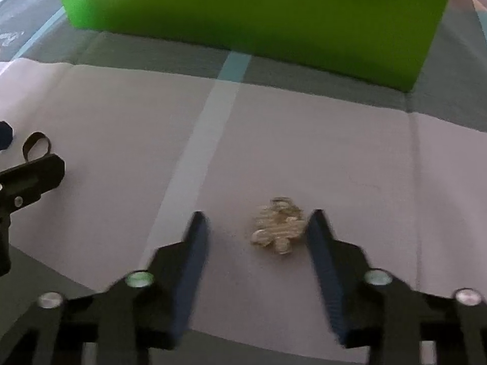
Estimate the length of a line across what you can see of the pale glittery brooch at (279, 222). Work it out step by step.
Actual size ~ 2.1 cm
Opposite edges: (271, 245), (289, 199)
Size in the image = sqrt((289 - 271)**2 + (245 - 199)**2) = 49 px
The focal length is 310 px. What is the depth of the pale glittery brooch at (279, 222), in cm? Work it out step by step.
Distance from the camera = focal length * actual size / size in the image = 310 * 2.1 / 49 = 13.3 cm
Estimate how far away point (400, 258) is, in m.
0.118
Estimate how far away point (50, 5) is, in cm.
26.7
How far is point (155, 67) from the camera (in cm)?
19.1
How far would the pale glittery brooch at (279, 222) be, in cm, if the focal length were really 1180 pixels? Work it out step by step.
Distance from the camera = focal length * actual size / size in the image = 1180 * 2.1 / 49 = 50.6 cm
